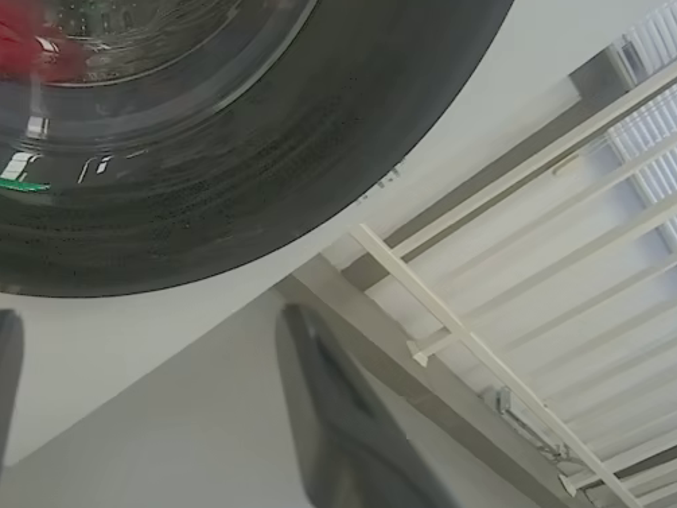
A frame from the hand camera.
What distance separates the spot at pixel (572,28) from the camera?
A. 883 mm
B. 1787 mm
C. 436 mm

C. 436 mm

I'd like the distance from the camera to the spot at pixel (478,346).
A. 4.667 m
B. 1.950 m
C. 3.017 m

B. 1.950 m

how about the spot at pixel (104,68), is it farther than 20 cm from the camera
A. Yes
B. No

A. Yes

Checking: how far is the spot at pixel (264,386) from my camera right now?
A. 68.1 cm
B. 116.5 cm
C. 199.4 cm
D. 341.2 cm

B. 116.5 cm

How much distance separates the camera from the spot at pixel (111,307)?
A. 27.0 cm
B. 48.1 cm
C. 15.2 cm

B. 48.1 cm

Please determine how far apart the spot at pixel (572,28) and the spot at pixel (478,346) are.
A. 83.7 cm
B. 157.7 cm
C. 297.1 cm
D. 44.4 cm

B. 157.7 cm

